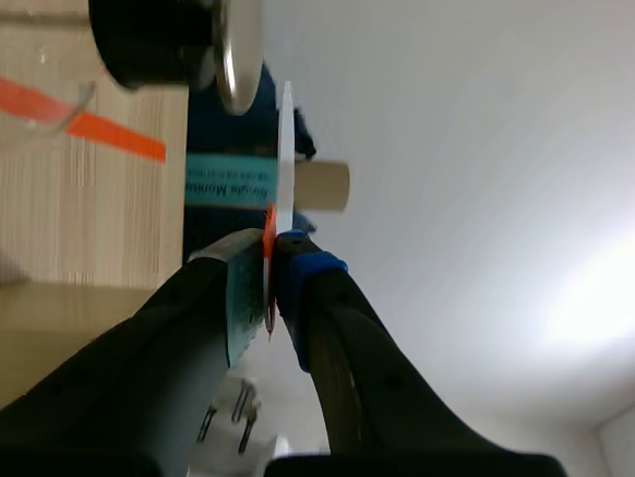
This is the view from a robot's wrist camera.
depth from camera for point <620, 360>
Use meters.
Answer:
Close to 1.713 m.
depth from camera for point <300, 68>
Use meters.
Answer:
Close to 0.973 m.
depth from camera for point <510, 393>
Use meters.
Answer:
Close to 2.024 m.
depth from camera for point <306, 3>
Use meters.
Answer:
Close to 0.885 m.
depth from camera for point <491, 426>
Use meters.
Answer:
Close to 2.258 m.
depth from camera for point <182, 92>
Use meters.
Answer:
Close to 0.481 m.
